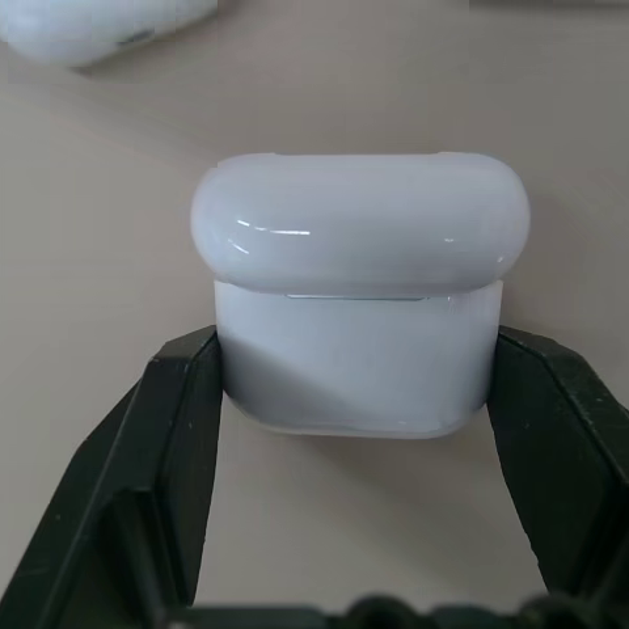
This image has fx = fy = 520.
the small shiny white rounded case at (358, 265) how wide
Measure in mm.
46 mm
